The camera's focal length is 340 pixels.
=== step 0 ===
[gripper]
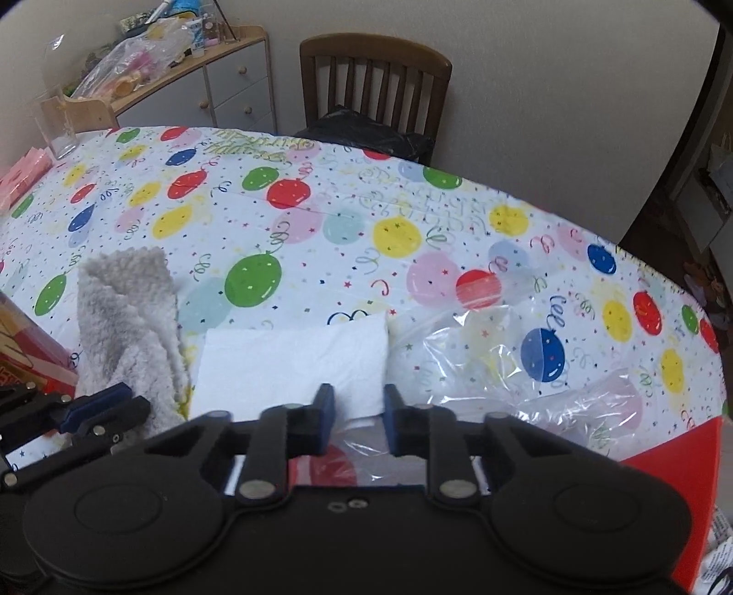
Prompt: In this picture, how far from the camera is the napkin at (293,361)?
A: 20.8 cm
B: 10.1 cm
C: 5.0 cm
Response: A

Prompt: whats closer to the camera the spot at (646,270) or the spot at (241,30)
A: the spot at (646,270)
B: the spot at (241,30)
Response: A

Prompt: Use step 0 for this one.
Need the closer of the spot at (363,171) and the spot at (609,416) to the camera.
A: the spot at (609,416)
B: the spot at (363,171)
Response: A

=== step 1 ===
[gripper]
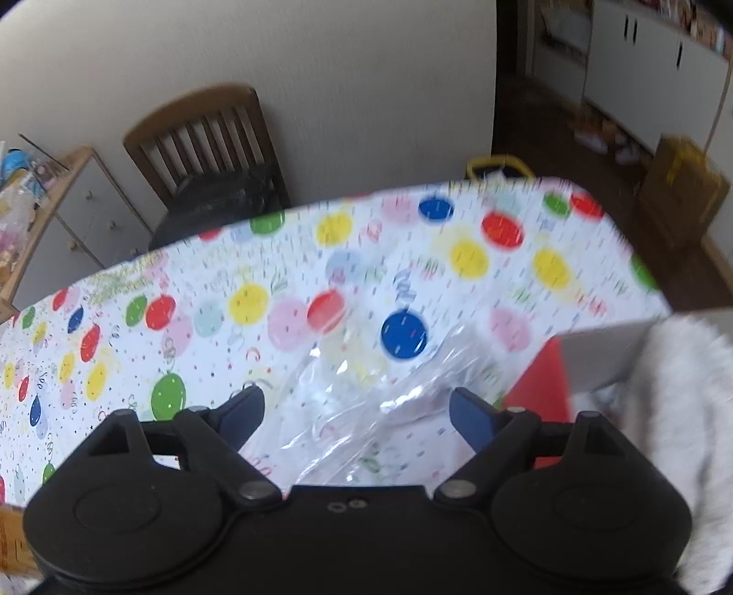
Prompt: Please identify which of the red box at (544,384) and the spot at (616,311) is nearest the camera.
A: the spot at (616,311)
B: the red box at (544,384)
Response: B

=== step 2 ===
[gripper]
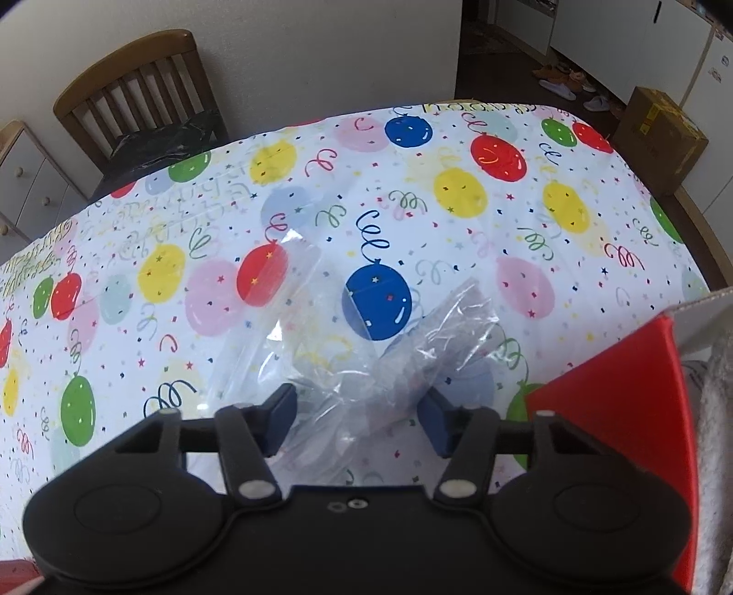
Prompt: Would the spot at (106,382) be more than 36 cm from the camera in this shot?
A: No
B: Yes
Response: A

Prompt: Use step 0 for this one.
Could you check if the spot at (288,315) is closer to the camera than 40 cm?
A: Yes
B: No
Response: A

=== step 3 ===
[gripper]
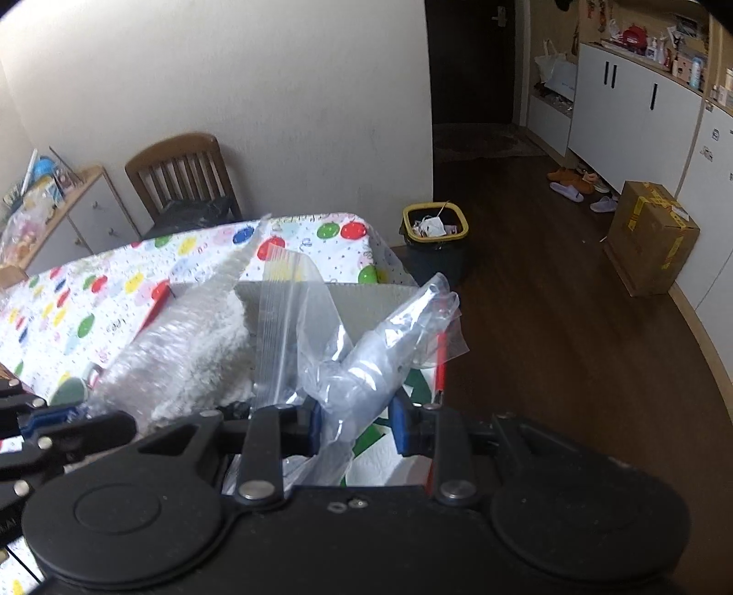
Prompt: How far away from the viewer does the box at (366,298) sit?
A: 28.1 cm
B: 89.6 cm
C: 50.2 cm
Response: A

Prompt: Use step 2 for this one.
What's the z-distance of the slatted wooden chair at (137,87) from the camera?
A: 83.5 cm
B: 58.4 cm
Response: B

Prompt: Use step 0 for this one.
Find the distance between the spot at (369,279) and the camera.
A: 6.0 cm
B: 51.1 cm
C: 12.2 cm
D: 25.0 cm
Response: D

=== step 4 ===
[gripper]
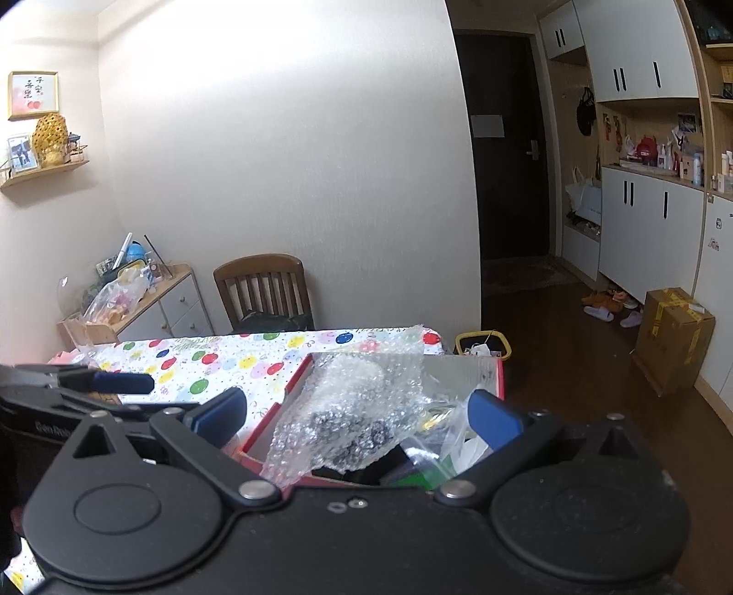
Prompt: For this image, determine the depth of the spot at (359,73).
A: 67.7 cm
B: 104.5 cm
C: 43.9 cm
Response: B

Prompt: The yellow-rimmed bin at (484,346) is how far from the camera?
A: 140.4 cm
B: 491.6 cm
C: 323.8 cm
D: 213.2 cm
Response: A

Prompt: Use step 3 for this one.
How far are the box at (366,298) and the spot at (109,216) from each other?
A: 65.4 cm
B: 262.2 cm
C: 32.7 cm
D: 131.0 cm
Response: D

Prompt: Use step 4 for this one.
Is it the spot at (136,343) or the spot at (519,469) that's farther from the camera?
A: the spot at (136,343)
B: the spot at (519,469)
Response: A

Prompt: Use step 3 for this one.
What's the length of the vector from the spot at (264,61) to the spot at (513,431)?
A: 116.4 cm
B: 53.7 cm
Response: A

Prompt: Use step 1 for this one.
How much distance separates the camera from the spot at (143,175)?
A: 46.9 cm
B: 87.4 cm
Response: B

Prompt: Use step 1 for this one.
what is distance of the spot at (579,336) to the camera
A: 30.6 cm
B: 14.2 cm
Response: B

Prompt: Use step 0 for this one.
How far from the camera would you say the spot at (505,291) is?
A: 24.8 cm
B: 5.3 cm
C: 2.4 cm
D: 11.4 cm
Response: A

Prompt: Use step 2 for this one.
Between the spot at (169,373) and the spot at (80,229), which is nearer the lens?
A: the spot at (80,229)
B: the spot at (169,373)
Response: B

